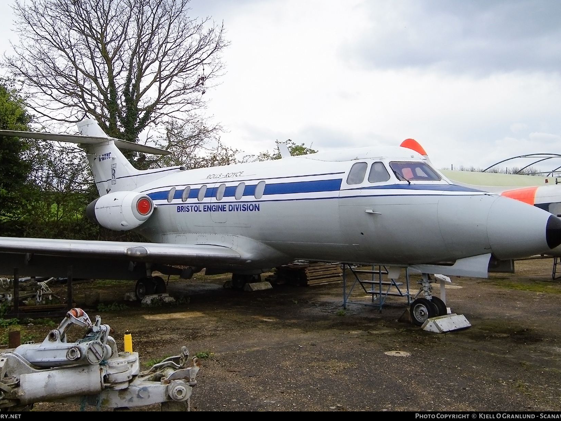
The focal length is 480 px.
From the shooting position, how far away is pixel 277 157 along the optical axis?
28.5m

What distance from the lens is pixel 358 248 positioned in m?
8.47

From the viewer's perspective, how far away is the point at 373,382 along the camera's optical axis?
541cm

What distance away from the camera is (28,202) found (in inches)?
669

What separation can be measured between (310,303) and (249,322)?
8.15ft

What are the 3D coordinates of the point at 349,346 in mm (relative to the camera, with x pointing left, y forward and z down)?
(-1014, 7037, 2016)

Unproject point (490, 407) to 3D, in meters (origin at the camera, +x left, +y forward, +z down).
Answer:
(-2.04, 4.63, 1.91)

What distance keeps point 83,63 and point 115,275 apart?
1479 centimetres

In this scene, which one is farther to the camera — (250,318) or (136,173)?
(136,173)

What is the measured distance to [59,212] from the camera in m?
18.5

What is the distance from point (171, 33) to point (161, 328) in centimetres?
1925

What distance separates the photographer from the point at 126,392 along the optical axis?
370 cm

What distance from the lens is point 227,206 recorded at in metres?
10.6

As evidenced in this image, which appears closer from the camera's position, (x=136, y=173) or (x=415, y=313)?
(x=415, y=313)

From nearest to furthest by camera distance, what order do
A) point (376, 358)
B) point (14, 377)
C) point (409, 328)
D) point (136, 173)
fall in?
1. point (14, 377)
2. point (376, 358)
3. point (409, 328)
4. point (136, 173)

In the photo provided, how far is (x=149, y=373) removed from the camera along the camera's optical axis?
4.05 m

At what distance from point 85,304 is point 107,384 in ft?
26.7

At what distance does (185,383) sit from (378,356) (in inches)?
137

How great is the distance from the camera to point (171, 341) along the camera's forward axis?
24.3 feet

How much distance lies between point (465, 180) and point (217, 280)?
1276cm

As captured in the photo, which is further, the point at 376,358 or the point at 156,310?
the point at 156,310

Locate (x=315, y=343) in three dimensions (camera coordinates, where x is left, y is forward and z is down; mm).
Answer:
(-539, 7257, 2028)

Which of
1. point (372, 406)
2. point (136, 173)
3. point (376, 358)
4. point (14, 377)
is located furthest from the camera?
point (136, 173)
